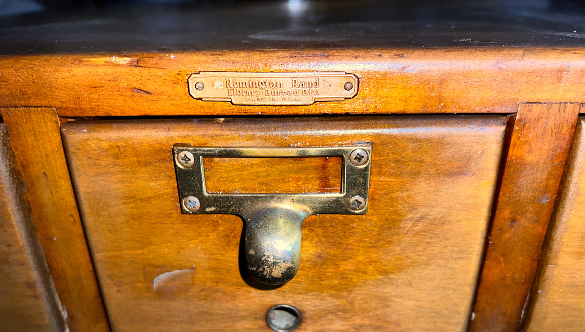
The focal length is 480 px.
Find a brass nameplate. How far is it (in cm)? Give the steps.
Location: (273, 87)
Edge pixels: (189, 87), (357, 88)
Apparent size = √((357 - 189)² + (88 - 87)²) = 168 px
Actual size ≈ 6.0 cm
Depth = focal length · actual size / apparent size = 480 · 6.0 / 168 = 17.1 cm
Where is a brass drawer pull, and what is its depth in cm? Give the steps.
Location: (273, 208)
Edge pixels: (181, 204), (365, 201)
Apparent size = √((365 - 181)² + (204 - 201)²) = 184 px
Actual size ≈ 7.1 cm
Depth = focal length · actual size / apparent size = 480 · 7.1 / 184 = 18.5 cm
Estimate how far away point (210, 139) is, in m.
0.18
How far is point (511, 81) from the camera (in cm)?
17.3
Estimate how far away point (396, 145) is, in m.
0.18
